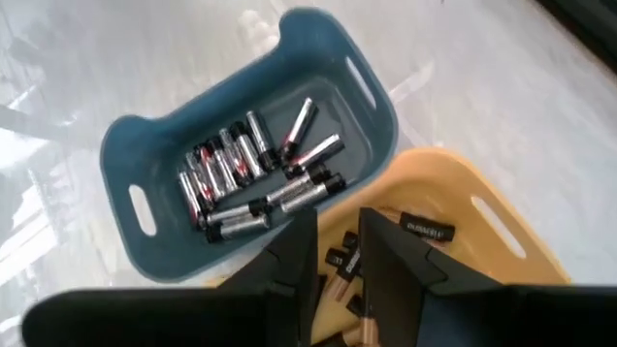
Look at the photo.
Estimate how far from the lens the batteries located at (x=253, y=173) is. -> Approx. 21.0 cm.
Next: pixel (x=526, y=265) or pixel (x=583, y=171), which is closer to the camera? -> Pixel (x=526, y=265).
What's the distance from my viewpoint to pixel (x=429, y=261)? -> Approx. 6.7 cm.
I need to know which is nearer the camera, pixel (x=120, y=104) or pixel (x=306, y=92). -> Pixel (x=306, y=92).
Estimate how far from the lens pixel (x=608, y=81) is. -> Approx. 18.2 cm.
Tell me how far it is between the batteries located at (x=253, y=173) and pixel (x=535, y=151). -> Approx. 17.3 cm.
What's the distance to pixel (x=535, y=151) from the camera position? -> Approx. 18.4 cm.
